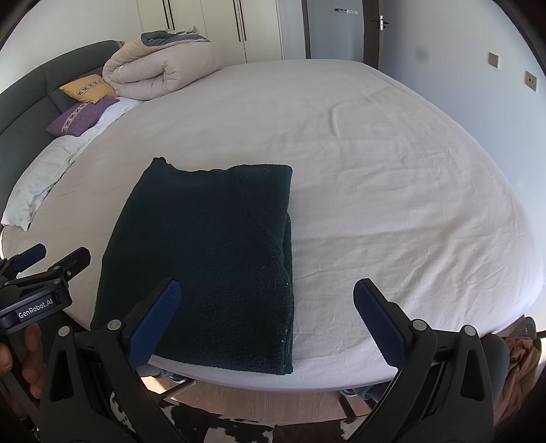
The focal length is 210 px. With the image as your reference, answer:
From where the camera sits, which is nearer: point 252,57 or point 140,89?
point 140,89

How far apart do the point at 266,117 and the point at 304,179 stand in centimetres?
25.2

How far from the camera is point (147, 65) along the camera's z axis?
0.785 metres

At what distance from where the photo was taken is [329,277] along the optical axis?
0.620 feet

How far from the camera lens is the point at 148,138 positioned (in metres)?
0.503

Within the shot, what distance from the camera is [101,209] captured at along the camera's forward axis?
325 millimetres

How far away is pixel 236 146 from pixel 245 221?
0.225 metres

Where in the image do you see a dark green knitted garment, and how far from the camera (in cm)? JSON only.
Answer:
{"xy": [212, 249], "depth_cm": 19.6}

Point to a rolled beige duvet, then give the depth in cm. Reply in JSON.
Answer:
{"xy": [160, 65], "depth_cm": 78.6}

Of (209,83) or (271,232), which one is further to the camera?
(209,83)

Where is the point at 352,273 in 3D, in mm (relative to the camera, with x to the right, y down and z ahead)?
(84, 52, 187)

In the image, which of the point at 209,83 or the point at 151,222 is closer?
the point at 151,222

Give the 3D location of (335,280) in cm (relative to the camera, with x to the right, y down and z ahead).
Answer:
(6.6, 5.8, 18.6)

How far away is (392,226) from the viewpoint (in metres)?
0.211

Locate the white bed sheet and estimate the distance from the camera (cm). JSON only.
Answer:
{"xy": [392, 191], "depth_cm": 24.6}

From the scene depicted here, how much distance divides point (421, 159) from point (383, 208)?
16.1cm

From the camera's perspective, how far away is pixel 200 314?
0.158 meters

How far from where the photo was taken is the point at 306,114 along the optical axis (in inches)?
17.43

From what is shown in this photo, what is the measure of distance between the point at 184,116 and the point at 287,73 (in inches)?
21.44

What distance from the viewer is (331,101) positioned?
493mm
